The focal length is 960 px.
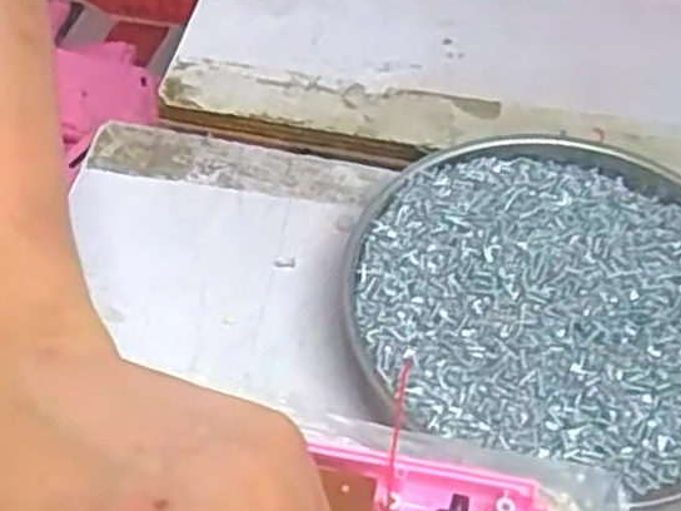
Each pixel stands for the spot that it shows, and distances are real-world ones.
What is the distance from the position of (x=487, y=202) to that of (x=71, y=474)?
207mm

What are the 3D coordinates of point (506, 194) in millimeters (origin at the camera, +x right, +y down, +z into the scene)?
(57, -21, 337)

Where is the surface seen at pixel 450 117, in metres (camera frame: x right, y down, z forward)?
(0.042, -0.053, 0.373)

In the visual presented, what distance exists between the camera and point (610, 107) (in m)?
0.38

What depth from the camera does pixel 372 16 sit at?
0.41 meters

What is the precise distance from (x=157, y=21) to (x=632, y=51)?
44.45 inches

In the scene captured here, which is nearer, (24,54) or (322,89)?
(24,54)

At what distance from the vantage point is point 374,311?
311 mm

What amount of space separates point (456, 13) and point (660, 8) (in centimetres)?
8.4

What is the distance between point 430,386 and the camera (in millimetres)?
297

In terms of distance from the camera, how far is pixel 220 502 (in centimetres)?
15.8

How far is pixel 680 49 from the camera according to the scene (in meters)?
0.40

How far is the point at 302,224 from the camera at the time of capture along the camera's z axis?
13.98 inches

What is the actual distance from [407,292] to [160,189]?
10.9cm

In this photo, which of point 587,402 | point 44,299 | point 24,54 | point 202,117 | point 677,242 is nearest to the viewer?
point 44,299

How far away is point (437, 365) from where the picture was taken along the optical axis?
0.990 ft

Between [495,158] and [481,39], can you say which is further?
[481,39]

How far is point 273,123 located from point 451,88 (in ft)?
0.24

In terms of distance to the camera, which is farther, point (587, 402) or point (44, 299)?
point (587, 402)

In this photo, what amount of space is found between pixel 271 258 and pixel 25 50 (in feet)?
0.44

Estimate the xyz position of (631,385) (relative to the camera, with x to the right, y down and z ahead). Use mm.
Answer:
(88, 39, 302)

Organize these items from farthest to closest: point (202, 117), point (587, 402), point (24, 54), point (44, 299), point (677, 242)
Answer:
point (202, 117), point (677, 242), point (587, 402), point (24, 54), point (44, 299)

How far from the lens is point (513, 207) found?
13.21 inches
